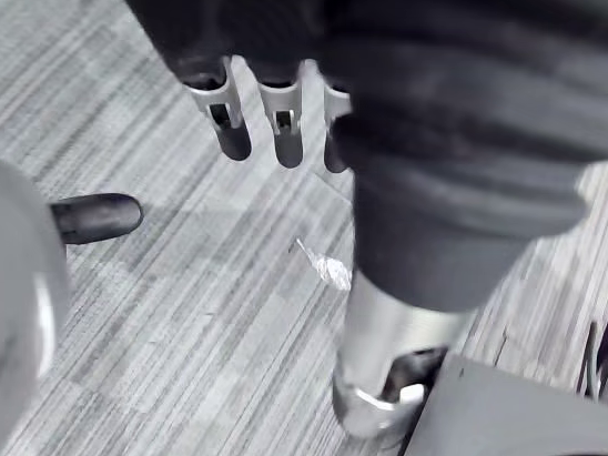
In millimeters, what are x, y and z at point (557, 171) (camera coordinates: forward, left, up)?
(108, -87, 20)

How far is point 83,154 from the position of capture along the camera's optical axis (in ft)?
1.784

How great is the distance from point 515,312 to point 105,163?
0.916 m

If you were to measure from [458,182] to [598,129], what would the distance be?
43mm

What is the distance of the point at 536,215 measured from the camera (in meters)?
0.113

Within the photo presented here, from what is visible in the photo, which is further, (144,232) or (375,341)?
(144,232)

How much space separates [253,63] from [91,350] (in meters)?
0.543

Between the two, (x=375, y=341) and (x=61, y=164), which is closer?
(x=375, y=341)

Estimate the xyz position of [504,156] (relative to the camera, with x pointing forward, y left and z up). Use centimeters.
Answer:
(10.7, -6.7, 2.4)

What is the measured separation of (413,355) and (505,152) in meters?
0.117

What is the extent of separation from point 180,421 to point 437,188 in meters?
0.595

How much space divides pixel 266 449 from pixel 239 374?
138 millimetres

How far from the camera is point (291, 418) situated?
59.7 cm

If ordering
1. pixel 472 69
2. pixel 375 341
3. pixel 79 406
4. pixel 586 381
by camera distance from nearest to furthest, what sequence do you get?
pixel 472 69
pixel 375 341
pixel 79 406
pixel 586 381

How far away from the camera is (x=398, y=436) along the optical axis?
65.6cm

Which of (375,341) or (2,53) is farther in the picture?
(2,53)

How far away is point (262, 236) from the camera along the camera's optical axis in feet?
2.007

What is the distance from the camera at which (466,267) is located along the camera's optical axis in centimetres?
13.6

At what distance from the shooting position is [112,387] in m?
0.534

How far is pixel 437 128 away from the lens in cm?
10.7

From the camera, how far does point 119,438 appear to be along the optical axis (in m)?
0.530

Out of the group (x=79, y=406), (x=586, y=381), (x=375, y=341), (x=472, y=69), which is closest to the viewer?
(x=472, y=69)

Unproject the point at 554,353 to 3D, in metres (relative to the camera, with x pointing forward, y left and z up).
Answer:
(0.816, -0.647, -0.324)
